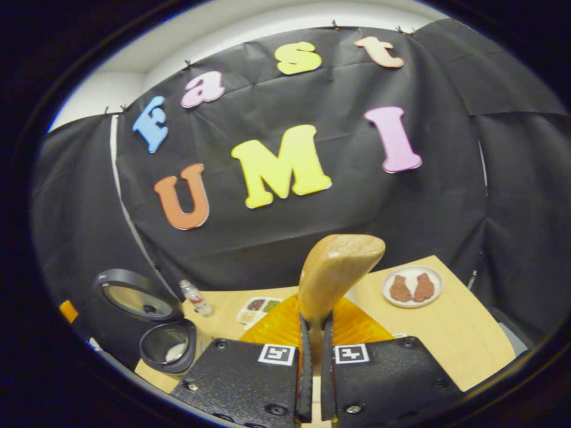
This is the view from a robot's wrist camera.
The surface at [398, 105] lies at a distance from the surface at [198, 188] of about 98.0 cm.
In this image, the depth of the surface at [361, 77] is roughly 58.7 cm.
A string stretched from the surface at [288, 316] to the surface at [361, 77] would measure 95.3 cm.
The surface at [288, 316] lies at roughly 10.5 cm from the camera.
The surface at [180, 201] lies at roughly 85.5 cm from the camera.
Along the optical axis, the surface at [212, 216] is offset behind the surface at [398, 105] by 26.7 cm.
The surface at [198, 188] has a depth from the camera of 82.8 cm.
